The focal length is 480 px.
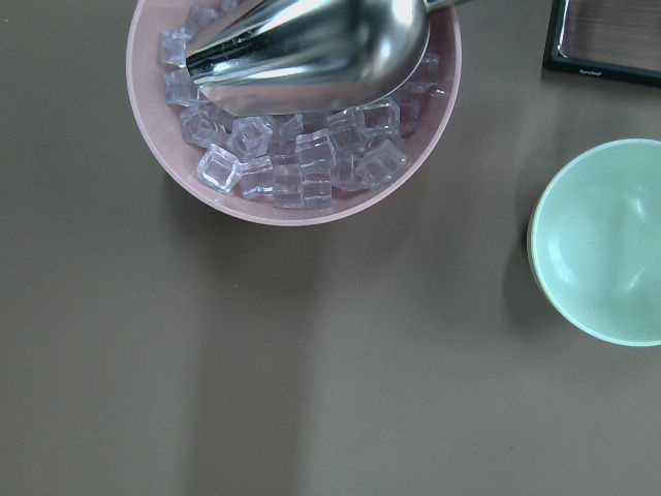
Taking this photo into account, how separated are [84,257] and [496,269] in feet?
1.072

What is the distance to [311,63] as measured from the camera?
28.0cm

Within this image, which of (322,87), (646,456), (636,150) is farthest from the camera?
(646,456)

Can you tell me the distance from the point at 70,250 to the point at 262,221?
0.199 metres

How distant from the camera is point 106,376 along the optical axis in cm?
38.0

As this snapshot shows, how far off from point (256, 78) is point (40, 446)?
336 millimetres

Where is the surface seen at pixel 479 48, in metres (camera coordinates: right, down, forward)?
(0.116, -0.156, 0.375)

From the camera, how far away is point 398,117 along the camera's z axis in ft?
1.031

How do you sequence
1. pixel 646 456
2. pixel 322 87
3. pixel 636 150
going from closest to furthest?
pixel 322 87, pixel 636 150, pixel 646 456

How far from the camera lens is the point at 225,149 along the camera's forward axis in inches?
12.69

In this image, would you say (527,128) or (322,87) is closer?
(322,87)

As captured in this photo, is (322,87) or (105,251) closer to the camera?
(322,87)

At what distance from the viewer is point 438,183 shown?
373mm

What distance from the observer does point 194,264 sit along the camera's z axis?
0.380 m

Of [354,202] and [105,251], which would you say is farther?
[105,251]

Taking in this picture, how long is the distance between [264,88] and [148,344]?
22.1cm

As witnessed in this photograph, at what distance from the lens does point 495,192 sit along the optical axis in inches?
14.61

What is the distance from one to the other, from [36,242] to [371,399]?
0.973 ft

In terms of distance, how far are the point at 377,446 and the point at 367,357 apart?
0.069 metres

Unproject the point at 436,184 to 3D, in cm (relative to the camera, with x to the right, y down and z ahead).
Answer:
(8.2, -4.9, 37.3)

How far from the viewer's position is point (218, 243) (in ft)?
1.246

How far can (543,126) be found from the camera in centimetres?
37.1

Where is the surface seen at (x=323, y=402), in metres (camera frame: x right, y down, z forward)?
(-0.006, 0.121, 0.372)
